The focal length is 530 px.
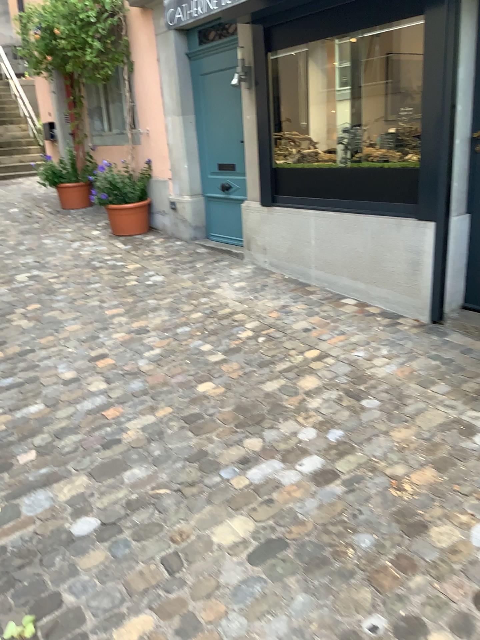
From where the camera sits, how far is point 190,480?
2.17 meters

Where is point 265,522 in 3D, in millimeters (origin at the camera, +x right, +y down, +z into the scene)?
(94, 759, 1934)

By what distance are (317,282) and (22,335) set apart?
2.20 m

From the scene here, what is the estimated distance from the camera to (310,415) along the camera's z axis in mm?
2572

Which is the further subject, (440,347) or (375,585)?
(440,347)

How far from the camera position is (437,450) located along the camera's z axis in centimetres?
227

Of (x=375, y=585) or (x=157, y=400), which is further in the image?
(x=157, y=400)

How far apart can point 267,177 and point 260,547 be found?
337 cm

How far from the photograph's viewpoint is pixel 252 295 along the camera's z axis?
4.11m

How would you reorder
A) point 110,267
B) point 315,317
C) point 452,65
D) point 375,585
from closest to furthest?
point 375,585
point 452,65
point 315,317
point 110,267

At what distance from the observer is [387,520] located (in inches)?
75.1

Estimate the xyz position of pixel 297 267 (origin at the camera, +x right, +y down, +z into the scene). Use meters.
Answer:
(0.48, -0.37, 4.38)

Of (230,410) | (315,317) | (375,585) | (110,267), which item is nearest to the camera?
(375,585)

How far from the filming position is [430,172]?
324 cm

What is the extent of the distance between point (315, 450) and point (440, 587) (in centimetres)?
78

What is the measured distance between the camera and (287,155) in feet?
14.6

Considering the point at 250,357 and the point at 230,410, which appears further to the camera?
the point at 250,357

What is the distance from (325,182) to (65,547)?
309cm

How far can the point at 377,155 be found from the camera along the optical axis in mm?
3762

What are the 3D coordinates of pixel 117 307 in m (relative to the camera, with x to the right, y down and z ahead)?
(-0.91, -0.04, 3.99)

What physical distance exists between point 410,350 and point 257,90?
8.35 ft

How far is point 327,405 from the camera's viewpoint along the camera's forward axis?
8.68ft

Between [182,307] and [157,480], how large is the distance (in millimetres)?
1892
